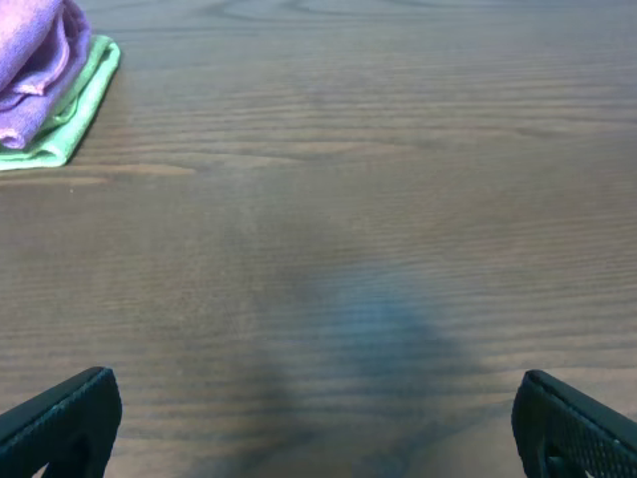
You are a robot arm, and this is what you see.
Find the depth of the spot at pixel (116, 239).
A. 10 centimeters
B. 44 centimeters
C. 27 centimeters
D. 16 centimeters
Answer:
C
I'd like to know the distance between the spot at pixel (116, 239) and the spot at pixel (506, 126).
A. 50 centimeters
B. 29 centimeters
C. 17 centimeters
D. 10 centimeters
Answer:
B
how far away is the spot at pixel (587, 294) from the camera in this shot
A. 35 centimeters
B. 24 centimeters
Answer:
B
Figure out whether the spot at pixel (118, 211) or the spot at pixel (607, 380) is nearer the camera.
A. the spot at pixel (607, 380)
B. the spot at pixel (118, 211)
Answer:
A
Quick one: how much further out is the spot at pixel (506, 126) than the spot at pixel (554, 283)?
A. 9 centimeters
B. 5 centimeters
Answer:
A
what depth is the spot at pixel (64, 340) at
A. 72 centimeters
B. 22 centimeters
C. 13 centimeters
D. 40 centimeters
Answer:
B
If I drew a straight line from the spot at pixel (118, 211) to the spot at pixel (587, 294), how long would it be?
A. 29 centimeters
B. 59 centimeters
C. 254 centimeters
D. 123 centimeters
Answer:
A
